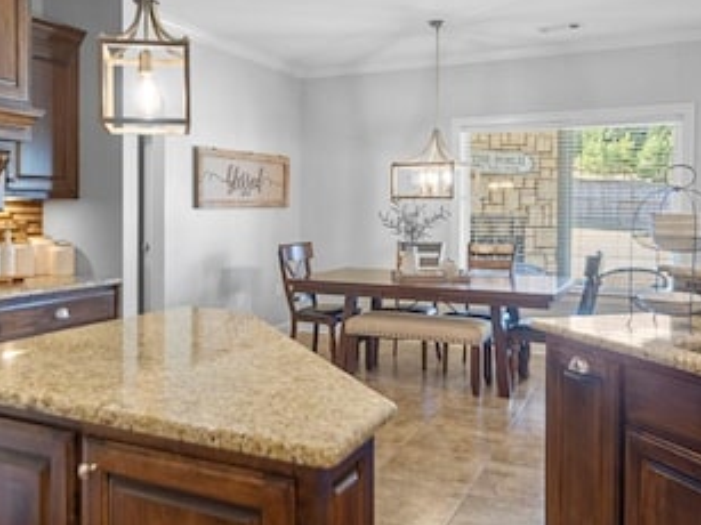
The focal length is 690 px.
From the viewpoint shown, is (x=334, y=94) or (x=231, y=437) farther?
(x=334, y=94)

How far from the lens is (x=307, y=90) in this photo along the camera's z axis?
24.0ft

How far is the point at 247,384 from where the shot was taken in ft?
5.20

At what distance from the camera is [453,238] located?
687 cm

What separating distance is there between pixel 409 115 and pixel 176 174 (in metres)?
2.61

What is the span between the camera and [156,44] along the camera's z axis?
2.03 meters

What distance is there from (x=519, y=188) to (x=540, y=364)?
1686mm

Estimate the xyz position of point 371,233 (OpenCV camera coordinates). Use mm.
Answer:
(187, -309, 7135)

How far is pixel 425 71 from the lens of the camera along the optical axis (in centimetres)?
683

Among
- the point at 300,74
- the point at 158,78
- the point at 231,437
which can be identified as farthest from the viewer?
the point at 300,74

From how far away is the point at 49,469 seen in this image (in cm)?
146

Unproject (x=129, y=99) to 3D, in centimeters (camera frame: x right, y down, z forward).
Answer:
(-71, -52, 212)

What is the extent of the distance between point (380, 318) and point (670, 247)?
2.71 metres

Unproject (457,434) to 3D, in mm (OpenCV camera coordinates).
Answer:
(597, 976, 4106)

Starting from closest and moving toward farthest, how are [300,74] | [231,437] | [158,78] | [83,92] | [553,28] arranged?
[231,437] → [158,78] → [83,92] → [553,28] → [300,74]

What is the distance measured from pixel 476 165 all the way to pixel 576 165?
0.91 m

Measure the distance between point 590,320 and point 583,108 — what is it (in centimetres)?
416

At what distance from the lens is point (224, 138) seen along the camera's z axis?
604cm

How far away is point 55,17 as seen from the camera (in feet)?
13.2

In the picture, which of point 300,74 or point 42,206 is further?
point 300,74

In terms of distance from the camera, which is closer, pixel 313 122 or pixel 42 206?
pixel 42 206

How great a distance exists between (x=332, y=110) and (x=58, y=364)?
583cm

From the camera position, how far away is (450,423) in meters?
4.30
